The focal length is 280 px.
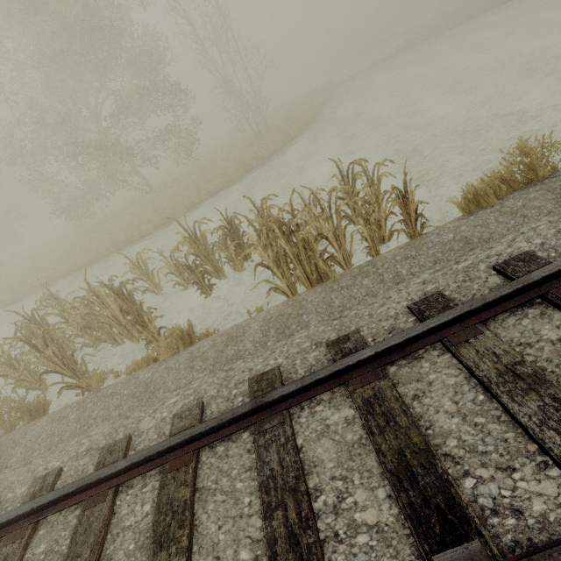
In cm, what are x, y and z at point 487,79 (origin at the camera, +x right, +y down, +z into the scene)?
(856, -831, 1159)

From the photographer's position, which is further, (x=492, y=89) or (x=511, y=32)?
(x=511, y=32)

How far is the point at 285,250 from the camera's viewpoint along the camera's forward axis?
4.98 meters

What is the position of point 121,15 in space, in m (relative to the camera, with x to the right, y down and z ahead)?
(-8.57, -14.28, 15.11)

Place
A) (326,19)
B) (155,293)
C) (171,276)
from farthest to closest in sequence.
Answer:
(326,19), (171,276), (155,293)

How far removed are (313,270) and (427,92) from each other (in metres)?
14.6

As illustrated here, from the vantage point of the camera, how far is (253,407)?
8.88 feet

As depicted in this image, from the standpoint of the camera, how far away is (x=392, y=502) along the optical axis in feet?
6.34

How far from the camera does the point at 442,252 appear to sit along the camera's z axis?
3.80 m

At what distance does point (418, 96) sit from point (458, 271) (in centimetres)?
1486

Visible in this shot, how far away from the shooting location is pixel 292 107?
28922 mm

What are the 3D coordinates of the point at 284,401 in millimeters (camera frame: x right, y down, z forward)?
(39, 1204, 2781)

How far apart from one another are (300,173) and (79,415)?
36.6 ft

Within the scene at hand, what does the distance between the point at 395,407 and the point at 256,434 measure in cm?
130

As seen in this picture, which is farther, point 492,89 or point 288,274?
point 492,89

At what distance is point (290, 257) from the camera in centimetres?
481

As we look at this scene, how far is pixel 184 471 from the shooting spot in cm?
269

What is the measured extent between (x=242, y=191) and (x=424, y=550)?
45.4ft

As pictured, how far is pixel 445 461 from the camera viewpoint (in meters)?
1.97

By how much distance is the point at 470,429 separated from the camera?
206cm

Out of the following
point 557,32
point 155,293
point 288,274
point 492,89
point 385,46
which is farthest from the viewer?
point 385,46

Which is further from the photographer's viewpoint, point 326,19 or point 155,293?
point 326,19
